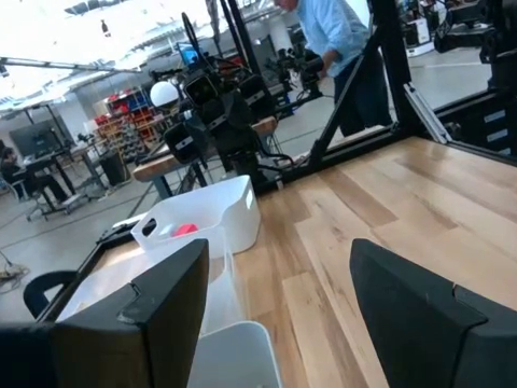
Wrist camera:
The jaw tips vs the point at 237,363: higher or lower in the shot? higher
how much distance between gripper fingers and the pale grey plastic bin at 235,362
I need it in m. 0.196 meters
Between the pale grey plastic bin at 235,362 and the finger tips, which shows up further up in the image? the finger tips
